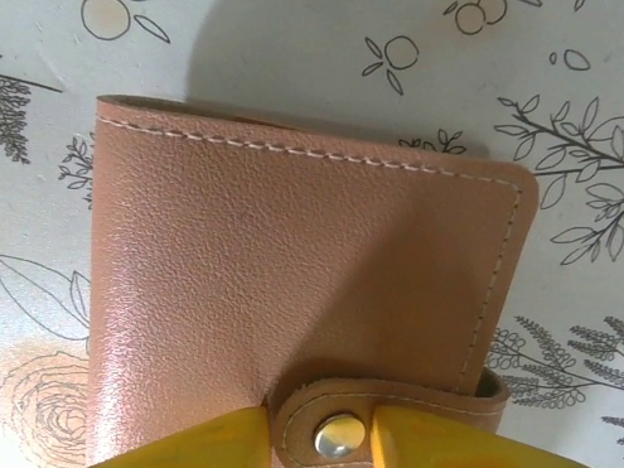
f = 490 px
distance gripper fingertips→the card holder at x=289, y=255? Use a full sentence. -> From the end effector fingertips to the card holder at x=289, y=255 it is 3.7 cm.
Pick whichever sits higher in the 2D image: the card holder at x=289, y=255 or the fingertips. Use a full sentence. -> The card holder at x=289, y=255 is higher in the 2D image.
